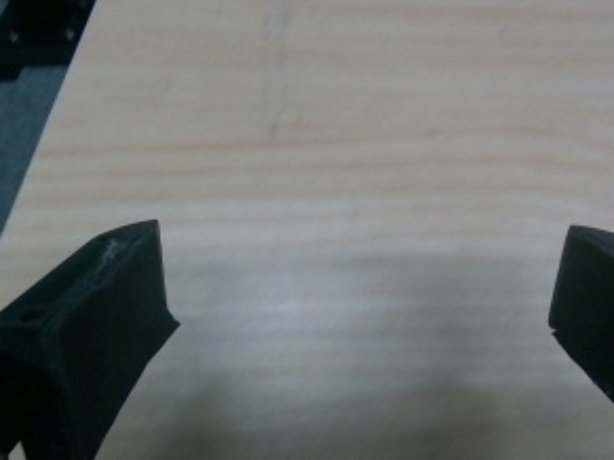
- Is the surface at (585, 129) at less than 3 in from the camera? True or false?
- False.
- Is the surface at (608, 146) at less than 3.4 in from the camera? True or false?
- False.
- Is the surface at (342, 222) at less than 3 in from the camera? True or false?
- False.
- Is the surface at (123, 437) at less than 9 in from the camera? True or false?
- True.
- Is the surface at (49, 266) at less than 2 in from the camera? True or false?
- False.
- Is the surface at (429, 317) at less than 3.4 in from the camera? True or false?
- False.
